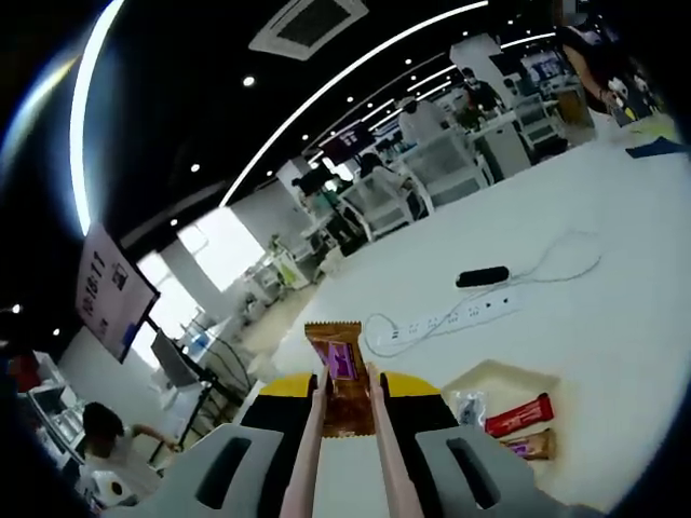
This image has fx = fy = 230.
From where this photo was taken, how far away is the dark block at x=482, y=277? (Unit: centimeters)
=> Approximately 40.1 cm.
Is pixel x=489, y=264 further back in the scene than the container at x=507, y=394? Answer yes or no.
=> Yes.
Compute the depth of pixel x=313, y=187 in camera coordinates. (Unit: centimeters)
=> Pixel x=313, y=187 sits about 384.1 cm away.
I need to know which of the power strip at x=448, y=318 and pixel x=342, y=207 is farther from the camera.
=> My answer is pixel x=342, y=207.
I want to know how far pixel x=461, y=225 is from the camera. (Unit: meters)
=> Somewhere near 0.651 m.
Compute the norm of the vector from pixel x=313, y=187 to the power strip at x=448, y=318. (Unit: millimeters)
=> My estimate is 3850 mm.
